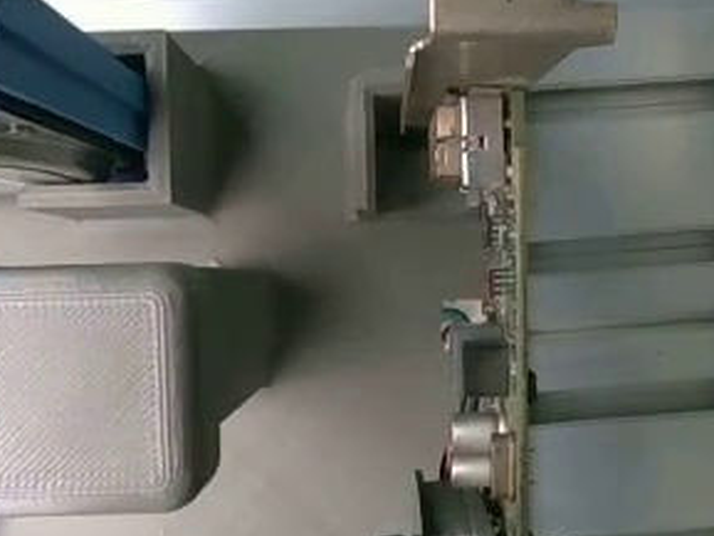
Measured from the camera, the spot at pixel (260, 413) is 25 centimetres away.
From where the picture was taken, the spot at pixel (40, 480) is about 11 centimetres away.
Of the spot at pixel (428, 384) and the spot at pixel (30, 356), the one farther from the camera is the spot at pixel (428, 384).
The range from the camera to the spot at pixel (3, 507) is 11 centimetres.
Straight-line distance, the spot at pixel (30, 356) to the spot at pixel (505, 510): 8 centimetres.
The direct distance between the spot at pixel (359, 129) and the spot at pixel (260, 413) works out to 8 centimetres.
